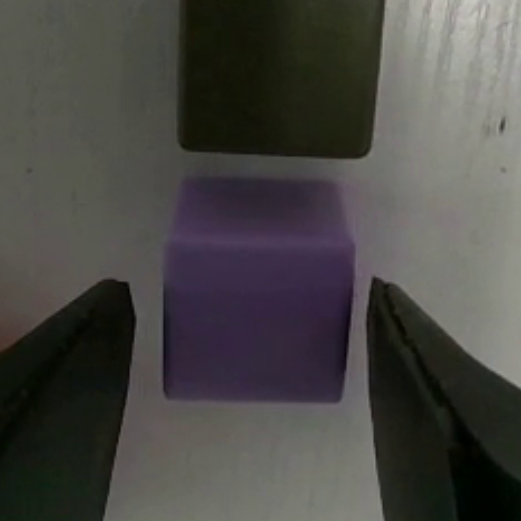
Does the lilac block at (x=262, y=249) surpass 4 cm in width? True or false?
False

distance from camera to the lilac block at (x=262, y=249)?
Roughly 13.5 cm from the viewpoint.

